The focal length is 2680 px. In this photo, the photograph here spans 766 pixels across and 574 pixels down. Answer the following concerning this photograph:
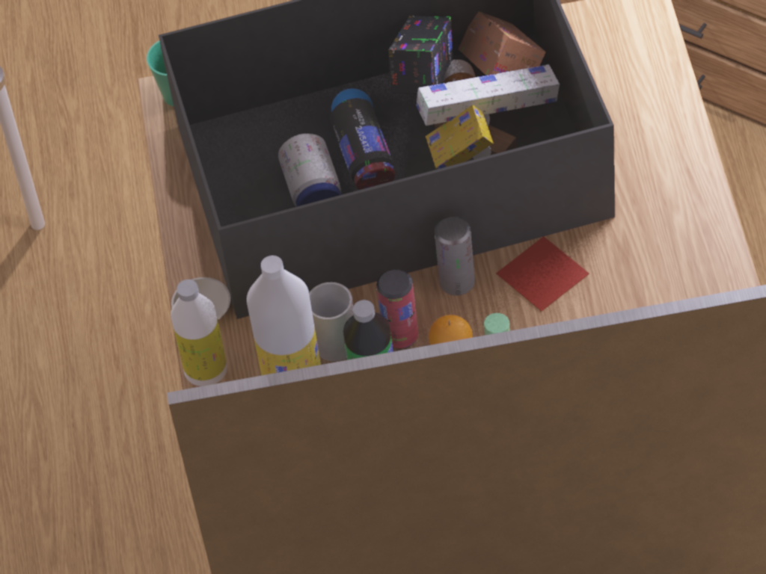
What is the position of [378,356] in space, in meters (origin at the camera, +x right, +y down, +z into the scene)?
(-0.006, 0.097, 3.724)

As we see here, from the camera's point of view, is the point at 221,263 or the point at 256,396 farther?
the point at 221,263

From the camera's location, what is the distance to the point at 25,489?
16.473 ft

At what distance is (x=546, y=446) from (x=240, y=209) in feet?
2.051

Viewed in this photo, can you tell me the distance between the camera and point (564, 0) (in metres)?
5.461

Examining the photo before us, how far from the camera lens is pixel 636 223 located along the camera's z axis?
409.9cm

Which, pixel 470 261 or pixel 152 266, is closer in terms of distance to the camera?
pixel 470 261

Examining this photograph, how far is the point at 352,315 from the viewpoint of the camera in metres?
3.864

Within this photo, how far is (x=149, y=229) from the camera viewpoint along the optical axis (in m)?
5.367

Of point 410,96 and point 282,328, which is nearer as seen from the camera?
point 282,328

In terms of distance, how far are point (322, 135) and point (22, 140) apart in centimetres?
144.0

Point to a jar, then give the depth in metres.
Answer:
[308,170], 4.109 metres

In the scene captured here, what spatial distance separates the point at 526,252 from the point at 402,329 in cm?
25.8

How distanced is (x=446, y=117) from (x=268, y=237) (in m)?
0.352

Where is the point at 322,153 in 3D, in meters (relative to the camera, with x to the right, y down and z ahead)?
(-0.093, -0.206, 4.139)

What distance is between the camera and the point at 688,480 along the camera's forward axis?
4084 mm

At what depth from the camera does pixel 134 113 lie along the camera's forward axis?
5.554 meters

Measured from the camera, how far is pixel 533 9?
4.290 metres
